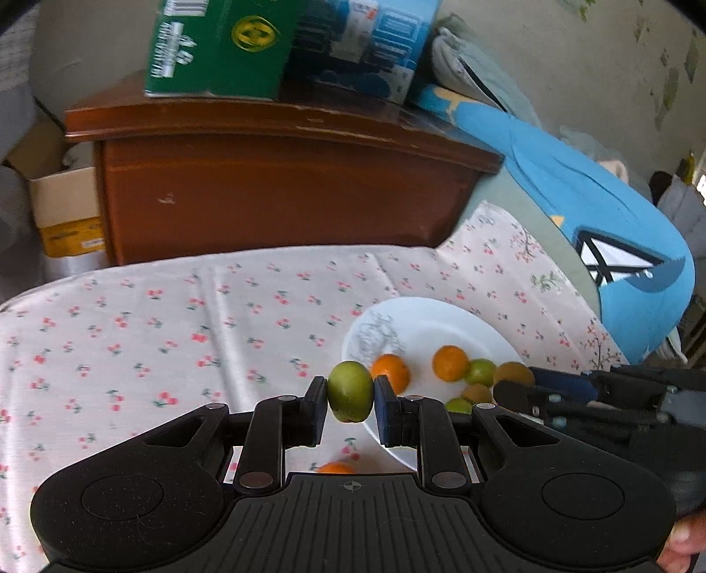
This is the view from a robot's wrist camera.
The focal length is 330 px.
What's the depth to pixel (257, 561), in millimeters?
About 39 mm.
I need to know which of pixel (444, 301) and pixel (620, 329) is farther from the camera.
The more distant is pixel (444, 301).
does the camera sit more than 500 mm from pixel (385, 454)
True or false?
False
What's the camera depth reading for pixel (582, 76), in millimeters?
It's roughly 688 mm from the lens.
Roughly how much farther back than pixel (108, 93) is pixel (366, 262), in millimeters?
Estimated 190 mm.
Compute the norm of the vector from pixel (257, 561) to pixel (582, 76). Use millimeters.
Close to 1281 mm.
